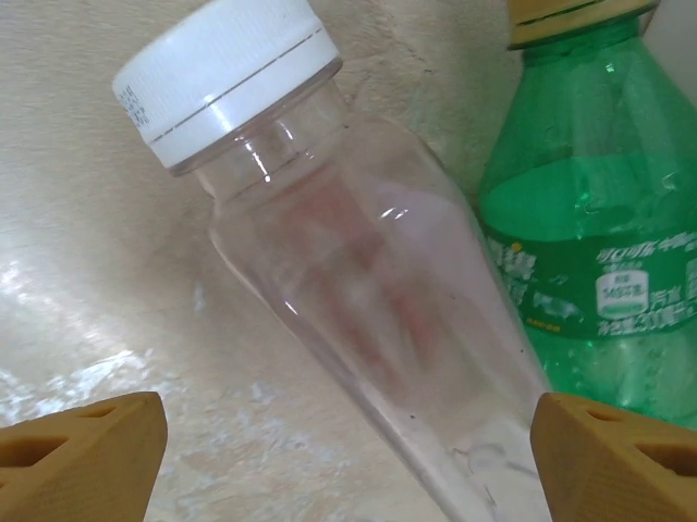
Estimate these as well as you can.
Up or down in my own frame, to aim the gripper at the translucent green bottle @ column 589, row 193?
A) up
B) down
A
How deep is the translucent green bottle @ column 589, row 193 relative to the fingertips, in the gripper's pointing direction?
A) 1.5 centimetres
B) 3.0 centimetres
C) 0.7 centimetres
B
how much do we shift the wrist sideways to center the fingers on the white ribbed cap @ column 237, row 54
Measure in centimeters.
1.7 centimetres to the left
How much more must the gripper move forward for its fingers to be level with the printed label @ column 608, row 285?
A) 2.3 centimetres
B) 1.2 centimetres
A
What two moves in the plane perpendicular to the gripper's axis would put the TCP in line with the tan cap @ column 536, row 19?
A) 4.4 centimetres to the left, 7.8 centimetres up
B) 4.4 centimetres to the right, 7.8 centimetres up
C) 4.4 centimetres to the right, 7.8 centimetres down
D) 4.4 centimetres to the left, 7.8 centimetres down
B
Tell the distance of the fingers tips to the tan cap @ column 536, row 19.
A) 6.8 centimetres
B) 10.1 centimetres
B
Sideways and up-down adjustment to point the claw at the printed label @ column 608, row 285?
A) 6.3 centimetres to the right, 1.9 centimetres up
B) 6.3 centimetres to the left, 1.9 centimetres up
A
